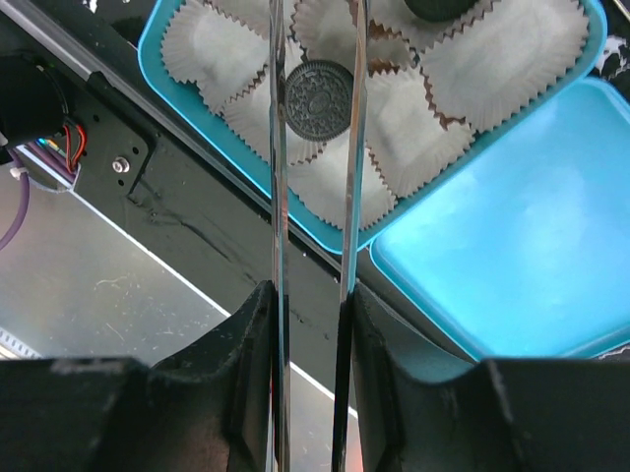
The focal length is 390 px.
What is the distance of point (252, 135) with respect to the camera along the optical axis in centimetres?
26.2

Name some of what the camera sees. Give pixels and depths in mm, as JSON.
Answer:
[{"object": "black rail", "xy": [149, 197], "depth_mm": 351}]

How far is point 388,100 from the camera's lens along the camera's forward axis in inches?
8.99

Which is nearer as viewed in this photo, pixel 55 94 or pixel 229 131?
pixel 229 131

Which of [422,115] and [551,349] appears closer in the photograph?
[422,115]

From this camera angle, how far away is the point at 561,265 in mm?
275

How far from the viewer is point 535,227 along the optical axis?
267 millimetres

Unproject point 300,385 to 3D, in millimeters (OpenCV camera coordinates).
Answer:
(-20, 162, 428)

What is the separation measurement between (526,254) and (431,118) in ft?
0.423

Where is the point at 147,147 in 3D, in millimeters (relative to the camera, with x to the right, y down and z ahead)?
(-142, -77, 318)

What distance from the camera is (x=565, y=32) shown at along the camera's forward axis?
0.198 metres

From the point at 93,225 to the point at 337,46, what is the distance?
313 mm

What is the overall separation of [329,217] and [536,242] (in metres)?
0.149

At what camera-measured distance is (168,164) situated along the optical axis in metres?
0.329

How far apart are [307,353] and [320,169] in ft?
0.693

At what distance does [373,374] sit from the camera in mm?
101

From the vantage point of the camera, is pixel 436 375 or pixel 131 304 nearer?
pixel 436 375

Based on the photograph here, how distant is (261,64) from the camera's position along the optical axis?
23.9 centimetres
